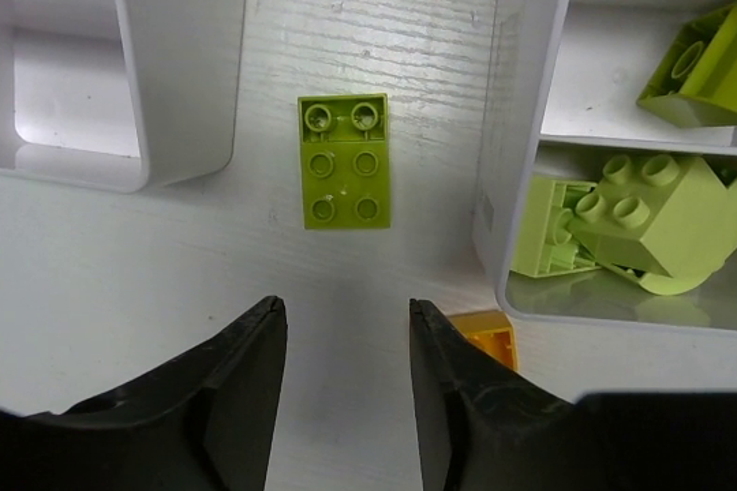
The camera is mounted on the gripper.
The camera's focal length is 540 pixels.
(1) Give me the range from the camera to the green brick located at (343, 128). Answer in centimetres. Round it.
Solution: 19 centimetres
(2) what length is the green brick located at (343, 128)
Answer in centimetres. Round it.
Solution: 5 centimetres
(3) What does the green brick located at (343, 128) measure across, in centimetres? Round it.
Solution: 3 centimetres
